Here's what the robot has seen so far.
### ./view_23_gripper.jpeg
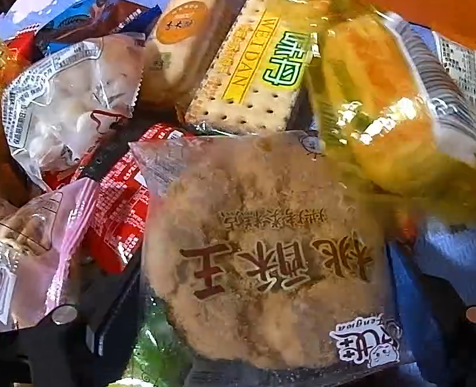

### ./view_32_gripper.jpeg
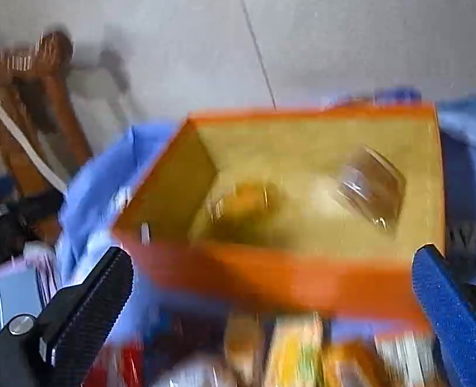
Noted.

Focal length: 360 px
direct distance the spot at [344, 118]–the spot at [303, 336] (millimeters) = 254
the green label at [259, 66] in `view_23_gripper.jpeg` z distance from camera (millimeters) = 162
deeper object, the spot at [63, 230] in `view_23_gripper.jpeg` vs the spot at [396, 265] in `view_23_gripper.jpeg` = spot at [63, 230] in `view_23_gripper.jpeg`
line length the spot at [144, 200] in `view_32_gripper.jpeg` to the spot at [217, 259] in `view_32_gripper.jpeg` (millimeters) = 156
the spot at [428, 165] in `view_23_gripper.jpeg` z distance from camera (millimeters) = 97
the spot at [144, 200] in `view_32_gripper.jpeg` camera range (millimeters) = 434
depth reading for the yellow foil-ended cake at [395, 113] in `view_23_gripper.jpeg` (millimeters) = 101
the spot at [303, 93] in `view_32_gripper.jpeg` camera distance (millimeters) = 556
